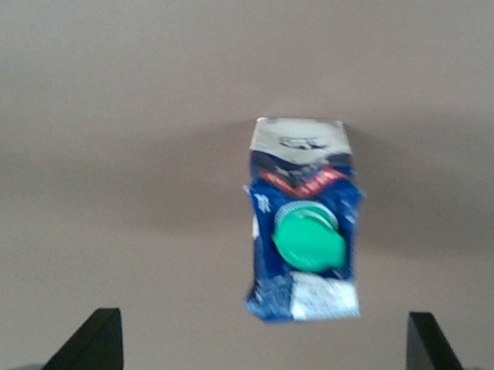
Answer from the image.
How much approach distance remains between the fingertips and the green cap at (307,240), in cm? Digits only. 8.7
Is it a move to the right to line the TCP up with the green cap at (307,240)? Yes.
